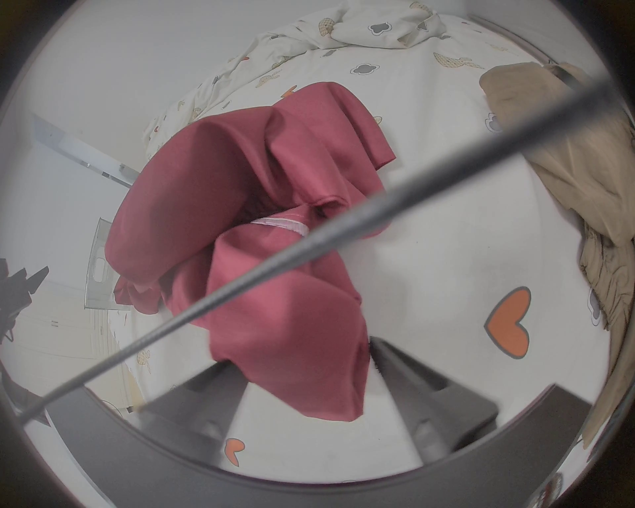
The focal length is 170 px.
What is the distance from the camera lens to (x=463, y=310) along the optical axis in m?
0.09

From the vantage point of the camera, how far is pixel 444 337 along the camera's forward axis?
0.290 feet

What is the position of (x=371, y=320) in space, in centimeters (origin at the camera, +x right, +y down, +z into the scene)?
(3.8, 4.5, 11.1)

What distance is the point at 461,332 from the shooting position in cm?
8.4

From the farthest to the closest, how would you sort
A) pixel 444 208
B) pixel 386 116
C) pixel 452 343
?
pixel 386 116, pixel 444 208, pixel 452 343

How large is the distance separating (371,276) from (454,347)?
0.247 ft

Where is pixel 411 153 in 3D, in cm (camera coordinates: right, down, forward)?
(8.3, -8.9, 12.6)

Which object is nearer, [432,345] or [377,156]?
[432,345]

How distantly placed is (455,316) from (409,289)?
0.04 m

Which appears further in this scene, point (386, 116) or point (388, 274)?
point (386, 116)

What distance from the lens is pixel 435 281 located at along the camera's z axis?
0.328 ft

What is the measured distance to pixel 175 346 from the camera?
0.652 ft

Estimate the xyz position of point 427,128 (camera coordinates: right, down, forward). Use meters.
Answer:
(0.106, -0.121, 0.124)

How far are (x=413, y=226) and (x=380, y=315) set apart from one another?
0.221 ft

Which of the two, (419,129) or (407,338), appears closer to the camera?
(407,338)

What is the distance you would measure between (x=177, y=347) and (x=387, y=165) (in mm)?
354

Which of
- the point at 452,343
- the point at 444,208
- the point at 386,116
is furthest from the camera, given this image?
the point at 386,116

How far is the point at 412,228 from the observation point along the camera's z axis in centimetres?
11.4

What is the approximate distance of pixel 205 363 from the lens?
16.5 centimetres

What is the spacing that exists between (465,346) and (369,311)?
7.0 centimetres

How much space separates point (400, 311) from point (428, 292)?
2.3cm

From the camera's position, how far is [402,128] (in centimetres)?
13.5

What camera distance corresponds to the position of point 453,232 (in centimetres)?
10.1
